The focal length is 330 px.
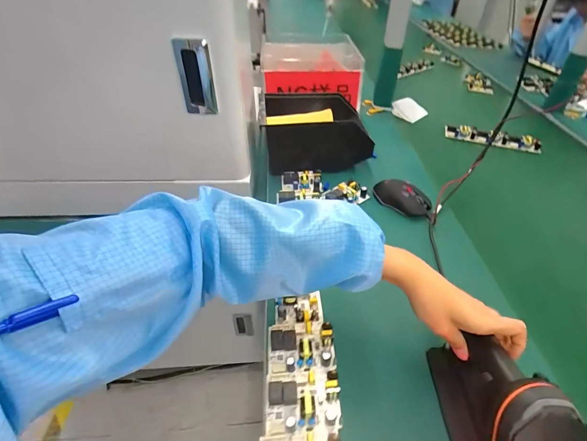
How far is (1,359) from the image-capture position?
0.671ft

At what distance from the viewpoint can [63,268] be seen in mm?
253

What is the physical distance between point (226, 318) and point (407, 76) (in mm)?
1071

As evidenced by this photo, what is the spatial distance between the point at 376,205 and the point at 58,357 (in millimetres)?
507

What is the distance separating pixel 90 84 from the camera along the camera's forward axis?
1.670 feet

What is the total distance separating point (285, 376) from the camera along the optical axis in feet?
1.244

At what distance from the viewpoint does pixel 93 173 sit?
0.625m

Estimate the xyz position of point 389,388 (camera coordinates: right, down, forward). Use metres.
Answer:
(0.140, 0.242, 0.459)

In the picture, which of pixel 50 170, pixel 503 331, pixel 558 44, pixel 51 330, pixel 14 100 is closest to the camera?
pixel 51 330

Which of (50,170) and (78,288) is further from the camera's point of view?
(50,170)

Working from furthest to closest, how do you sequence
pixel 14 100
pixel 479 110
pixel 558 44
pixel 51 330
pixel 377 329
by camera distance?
pixel 558 44
pixel 479 110
pixel 14 100
pixel 377 329
pixel 51 330

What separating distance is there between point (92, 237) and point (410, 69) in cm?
132.4

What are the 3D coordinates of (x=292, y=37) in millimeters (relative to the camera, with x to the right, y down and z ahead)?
(1, -566, 1018)

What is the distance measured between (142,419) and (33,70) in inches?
38.51

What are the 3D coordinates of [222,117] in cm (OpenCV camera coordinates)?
(-11.3, -16.9, 55.2)

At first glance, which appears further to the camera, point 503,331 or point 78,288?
point 503,331

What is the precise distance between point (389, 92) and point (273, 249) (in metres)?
0.781

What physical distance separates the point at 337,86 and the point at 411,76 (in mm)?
583

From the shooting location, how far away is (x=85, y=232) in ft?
0.942

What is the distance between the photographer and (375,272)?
325 millimetres

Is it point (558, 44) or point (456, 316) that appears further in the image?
point (558, 44)

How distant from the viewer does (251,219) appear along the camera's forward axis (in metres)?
0.341

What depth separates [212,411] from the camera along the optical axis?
1.057m
